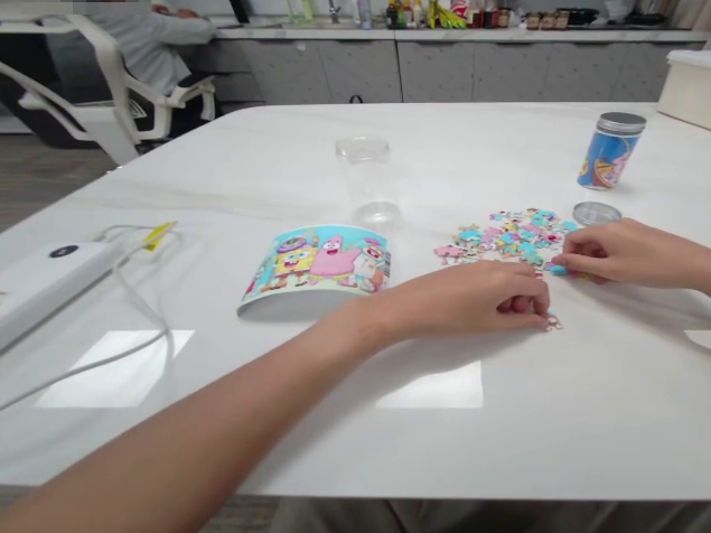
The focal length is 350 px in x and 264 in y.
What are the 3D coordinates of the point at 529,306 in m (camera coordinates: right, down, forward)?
(0.141, 0.046, 0.275)

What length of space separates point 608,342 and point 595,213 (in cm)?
21.2

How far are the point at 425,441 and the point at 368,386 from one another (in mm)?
57

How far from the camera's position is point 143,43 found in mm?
1637

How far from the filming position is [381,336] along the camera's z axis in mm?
232

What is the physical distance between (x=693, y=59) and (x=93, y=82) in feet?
6.659

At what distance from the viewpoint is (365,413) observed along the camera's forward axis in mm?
255

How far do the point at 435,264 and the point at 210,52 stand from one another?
93.58 inches

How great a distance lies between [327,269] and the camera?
0.313 m

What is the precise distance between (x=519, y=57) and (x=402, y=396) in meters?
2.086

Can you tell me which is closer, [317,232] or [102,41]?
[317,232]

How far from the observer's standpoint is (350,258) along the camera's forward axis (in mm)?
325

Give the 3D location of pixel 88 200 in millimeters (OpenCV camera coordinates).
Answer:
(-345, -126, 571)

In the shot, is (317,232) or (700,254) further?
(317,232)

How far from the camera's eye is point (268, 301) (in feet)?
1.083

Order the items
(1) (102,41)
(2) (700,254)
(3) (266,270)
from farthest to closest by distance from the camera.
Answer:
(1) (102,41) > (3) (266,270) > (2) (700,254)

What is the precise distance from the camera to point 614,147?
0.334 m

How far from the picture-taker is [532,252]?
1.069 ft

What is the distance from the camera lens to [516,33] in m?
1.392

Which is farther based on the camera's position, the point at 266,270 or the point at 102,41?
the point at 102,41

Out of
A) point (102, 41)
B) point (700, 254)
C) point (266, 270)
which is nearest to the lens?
point (700, 254)

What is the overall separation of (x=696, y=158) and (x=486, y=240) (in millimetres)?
417

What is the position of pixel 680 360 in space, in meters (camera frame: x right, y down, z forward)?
(0.231, 0.095, 0.220)
